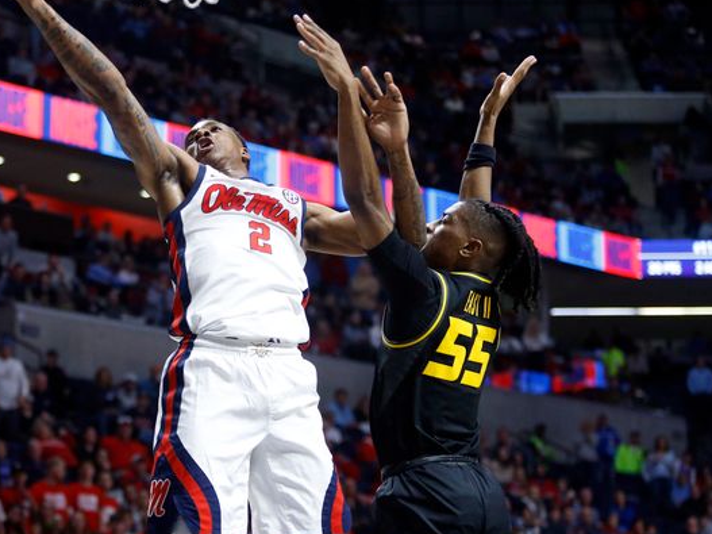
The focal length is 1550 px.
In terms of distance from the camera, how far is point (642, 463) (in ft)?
70.8

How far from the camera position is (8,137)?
1970 cm

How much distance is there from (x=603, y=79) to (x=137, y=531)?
64.9 ft

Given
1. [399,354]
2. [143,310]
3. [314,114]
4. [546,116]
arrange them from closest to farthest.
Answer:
[399,354], [143,310], [314,114], [546,116]

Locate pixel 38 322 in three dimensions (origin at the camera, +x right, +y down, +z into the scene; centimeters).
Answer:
(-382, 67, 1847)

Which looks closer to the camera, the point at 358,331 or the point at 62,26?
the point at 62,26

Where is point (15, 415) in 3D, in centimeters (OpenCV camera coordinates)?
(-334, 146, 1506)

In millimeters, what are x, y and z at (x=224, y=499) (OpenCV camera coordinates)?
(-416, 738, 4900)

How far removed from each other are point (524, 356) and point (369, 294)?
2819 millimetres

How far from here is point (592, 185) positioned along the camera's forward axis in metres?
27.0

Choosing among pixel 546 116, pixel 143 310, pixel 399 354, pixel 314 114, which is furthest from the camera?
pixel 546 116

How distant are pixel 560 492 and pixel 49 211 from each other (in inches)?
306

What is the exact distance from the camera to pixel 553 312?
2749 cm

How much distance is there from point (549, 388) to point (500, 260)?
19.1m

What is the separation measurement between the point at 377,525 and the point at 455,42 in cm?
2639

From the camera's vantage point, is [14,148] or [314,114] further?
[314,114]

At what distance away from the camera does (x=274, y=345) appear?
5.16 metres

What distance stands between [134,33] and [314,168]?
3918 mm

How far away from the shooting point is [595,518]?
734 inches

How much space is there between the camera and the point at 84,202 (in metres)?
23.2

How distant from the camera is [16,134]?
61.0ft

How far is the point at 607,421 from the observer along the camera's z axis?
2332 cm

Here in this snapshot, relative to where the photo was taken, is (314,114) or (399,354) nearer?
(399,354)
